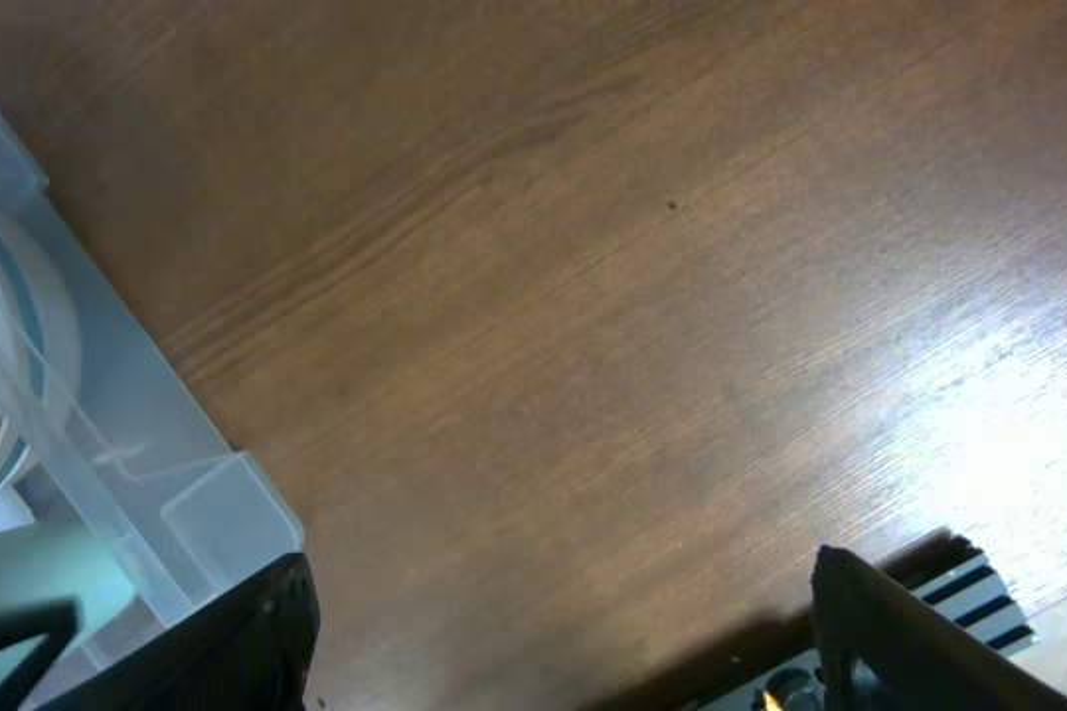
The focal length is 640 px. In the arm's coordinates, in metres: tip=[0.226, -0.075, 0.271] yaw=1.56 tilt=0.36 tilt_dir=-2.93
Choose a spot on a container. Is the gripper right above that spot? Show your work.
Container: at (141, 473)
Going straight down, the gripper lands at: (593, 375)
Error right in the picture: about -0.285 m
Error up in the picture: about -0.066 m
Picture right, in the arm's axes = (cos(yaw), sin(yaw)) = (cos(1.56), sin(1.56)) = (0.011, 1.000)
Picture up, in the arm's axes = (-sin(yaw), cos(yaw)) = (-1.000, 0.011)
Move = error right * picture right + error up * picture up = -0.285 * (0.011, 1.000) + (-0.066) * (-1.000, 0.011) = (0.063, -0.286) m
Target = tip + move = (0.226, -0.075) + (0.063, -0.286) = (0.289, -0.361) m
Distance to move = sqrt(0.063^2 + (-0.286)^2) = 0.293 m
Lined up (within 0.02 m)? 0.293 >= 0.02, so no
